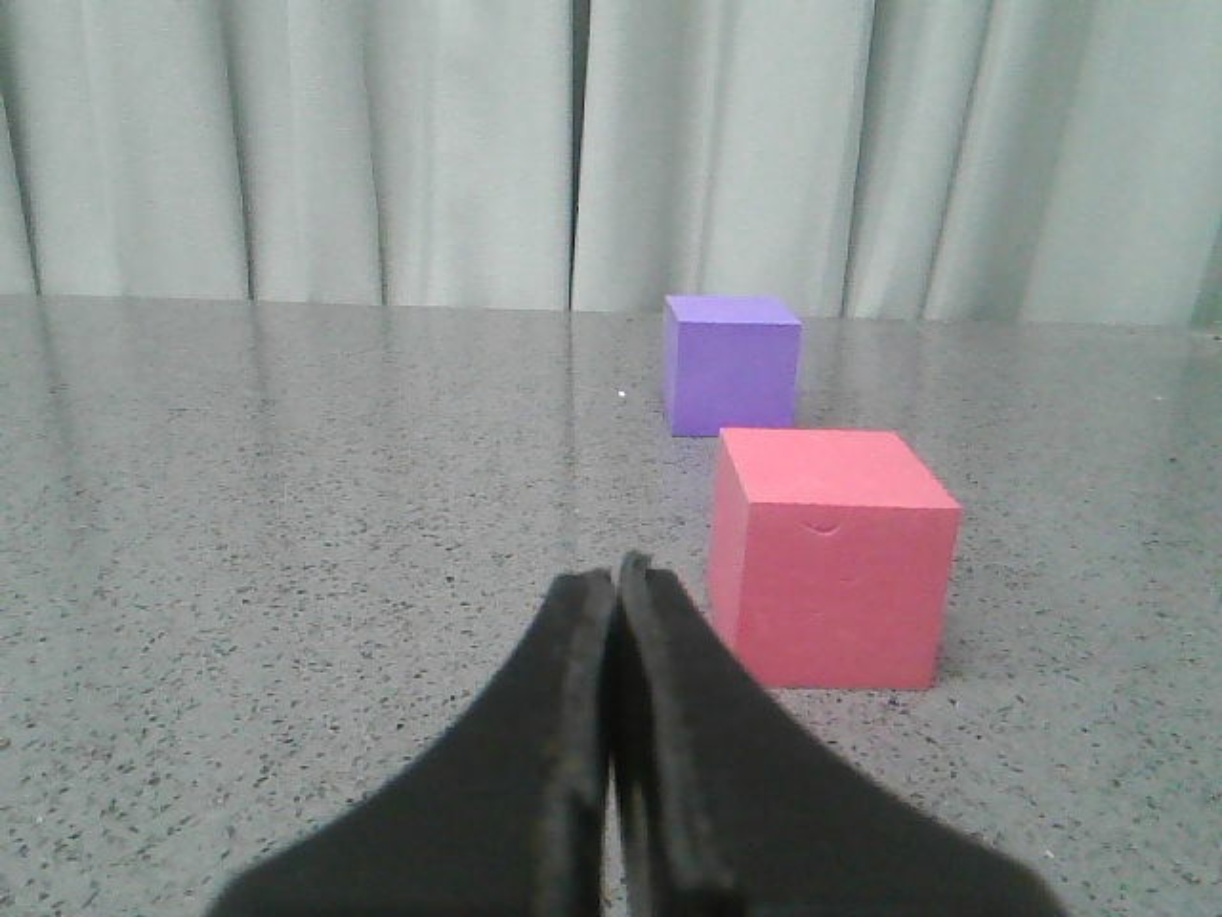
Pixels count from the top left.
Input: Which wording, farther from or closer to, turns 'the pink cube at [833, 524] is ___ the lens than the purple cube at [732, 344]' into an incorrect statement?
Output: farther from
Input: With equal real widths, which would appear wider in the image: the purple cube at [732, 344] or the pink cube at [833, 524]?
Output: the pink cube
